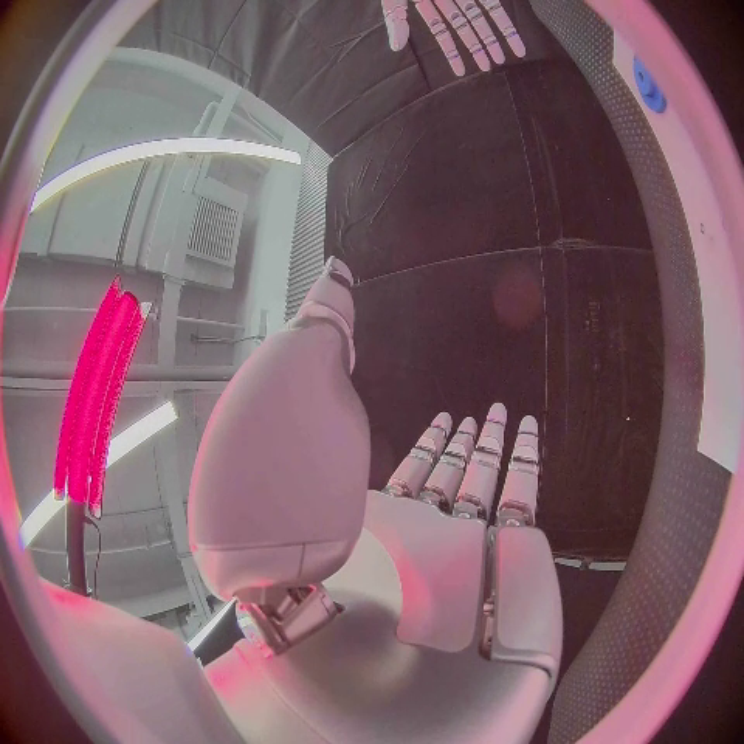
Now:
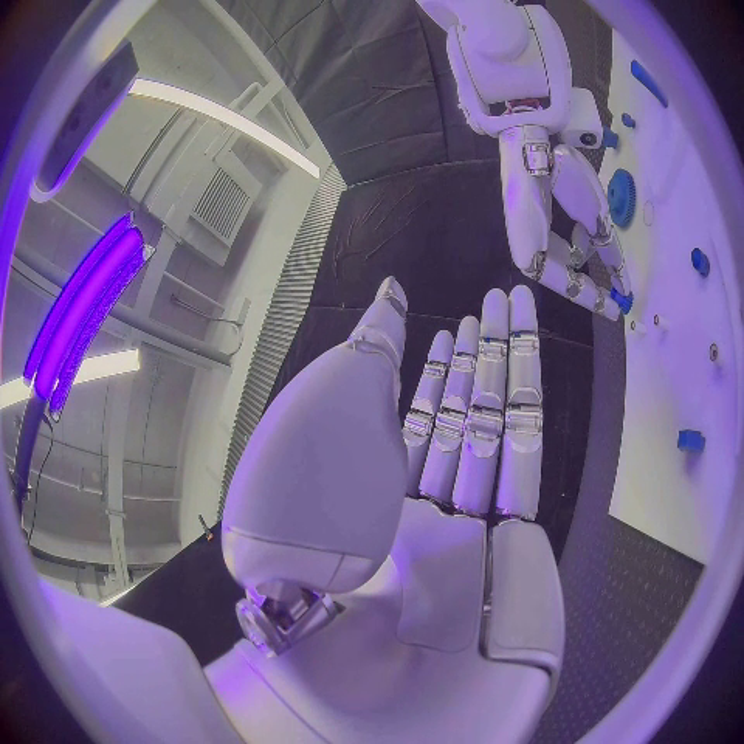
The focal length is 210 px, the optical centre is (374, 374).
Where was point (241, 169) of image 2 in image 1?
[222, 190]
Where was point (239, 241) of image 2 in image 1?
[241, 257]
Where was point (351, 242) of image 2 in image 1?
[351, 212]
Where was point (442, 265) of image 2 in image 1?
[455, 201]
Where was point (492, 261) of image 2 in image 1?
[507, 179]
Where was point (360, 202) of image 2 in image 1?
[350, 168]
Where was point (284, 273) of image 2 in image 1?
[292, 270]
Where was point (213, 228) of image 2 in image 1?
[212, 257]
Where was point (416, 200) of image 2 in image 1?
[408, 143]
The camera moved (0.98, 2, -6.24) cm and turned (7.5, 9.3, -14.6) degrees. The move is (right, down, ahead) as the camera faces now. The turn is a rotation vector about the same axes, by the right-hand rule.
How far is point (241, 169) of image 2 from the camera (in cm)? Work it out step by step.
Match in image 1: (222, 190)
Lens distortion: too large to triangulate
Estimated depth ≈ 146.3 cm
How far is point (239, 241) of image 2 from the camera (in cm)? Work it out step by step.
Match in image 1: (241, 257)
Lens distortion: too large to triangulate
Estimated depth ≈ 177.2 cm
